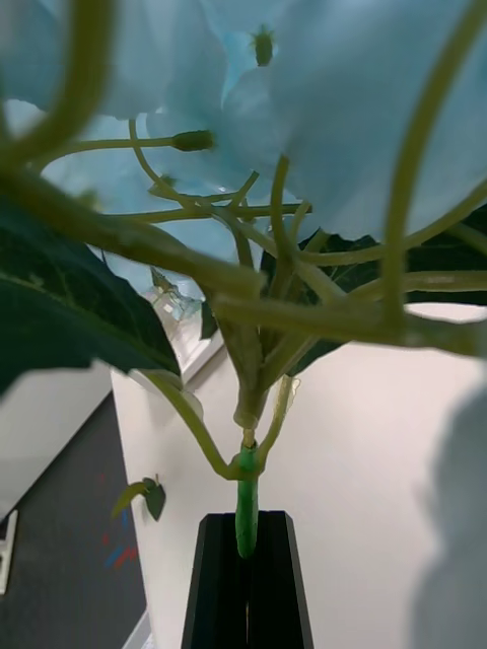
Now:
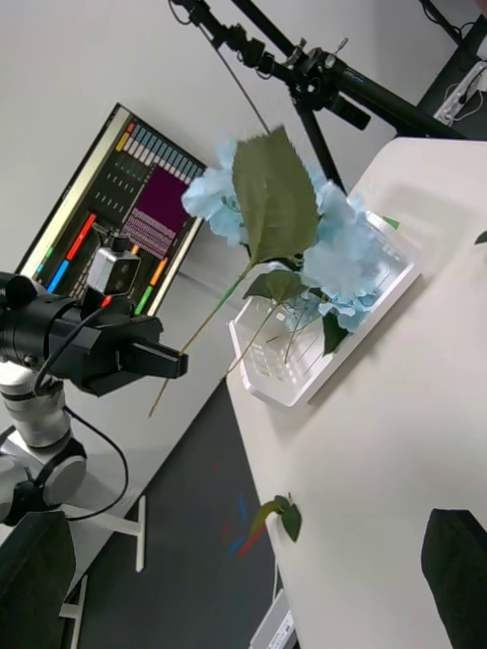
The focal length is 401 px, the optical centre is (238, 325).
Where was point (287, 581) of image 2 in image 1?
[145, 560]
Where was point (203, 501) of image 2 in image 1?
[82, 512]
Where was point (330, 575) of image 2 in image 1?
[185, 547]
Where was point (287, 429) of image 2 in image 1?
[163, 415]
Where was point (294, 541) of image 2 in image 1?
[156, 519]
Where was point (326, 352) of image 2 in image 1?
[203, 336]
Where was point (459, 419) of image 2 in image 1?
[308, 394]
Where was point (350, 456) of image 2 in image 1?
[216, 435]
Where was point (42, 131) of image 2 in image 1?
out of view
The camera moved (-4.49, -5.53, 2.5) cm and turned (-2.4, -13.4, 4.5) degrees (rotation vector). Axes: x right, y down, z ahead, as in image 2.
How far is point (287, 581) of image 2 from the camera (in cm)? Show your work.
Match in image 1: (145, 560)
Lens distortion: small
With the camera's turn undone = (145, 560) rotated by (2.4, 13.4, -4.5) degrees = (258, 536)
Parallax in y = 536 - 581 = -45 px
Pixels from centre = 536 - 325 = 211 px
Depth = (focal length * move down - pixels from centre * move ahead) / parallax = (401 * (-5.53) - 211 * 2.5) / (-45) = (-2217.53 - 527.5) / (-45) = -2745.03 / (-45) = 61.0 cm
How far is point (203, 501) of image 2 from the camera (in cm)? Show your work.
Match in image 1: (82, 512)
Lens distortion: small
With the camera's turn undone = (82, 512) rotated by (2.4, 13.4, -4.5) degrees = (197, 490)
Parallax in y = 490 - 501 = -11 px
Pixels from centre = 490 - 325 = 165 px
Depth = (focal length * move down - pixels from centre * move ahead) / parallax = (401 * (-5.53) - 165 * 2.5) / (-11) = (-2217.53 - 412.5) / (-11) = -2630.03 / (-11) = 239.1 cm
